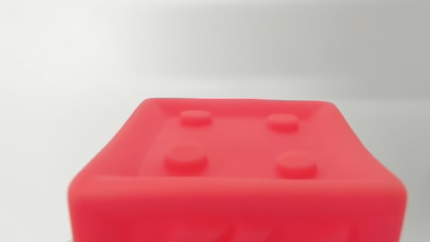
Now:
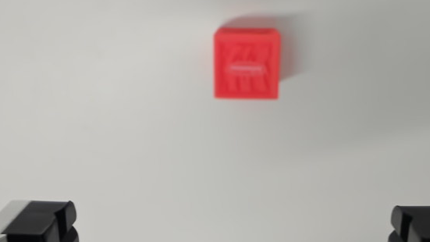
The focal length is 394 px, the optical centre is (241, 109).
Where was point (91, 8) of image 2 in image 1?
out of view
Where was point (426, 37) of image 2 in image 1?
[395, 83]
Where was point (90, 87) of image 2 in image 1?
out of view
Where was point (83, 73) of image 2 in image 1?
out of view
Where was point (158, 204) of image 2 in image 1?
out of view
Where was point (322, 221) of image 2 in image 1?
out of view
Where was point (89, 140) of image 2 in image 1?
out of view
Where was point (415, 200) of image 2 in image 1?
out of view
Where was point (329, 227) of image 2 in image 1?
out of view
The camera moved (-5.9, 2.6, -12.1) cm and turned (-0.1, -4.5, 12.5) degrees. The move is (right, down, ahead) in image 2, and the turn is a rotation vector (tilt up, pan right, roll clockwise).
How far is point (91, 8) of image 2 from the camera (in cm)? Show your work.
Match in image 1: out of view, so can't triangulate
Estimated depth ≈ 36.0 cm
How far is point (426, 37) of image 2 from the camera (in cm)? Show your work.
Match in image 1: (395, 83)
Lens distortion: small
Corrected for the turn = (395, 83) rotated by (0.1, 4.5, -12.5) degrees = (422, 44)
Disparity in y = 44 − 37 = 7 px, too small to triangulate
Estimated depth ≈ 36.3 cm
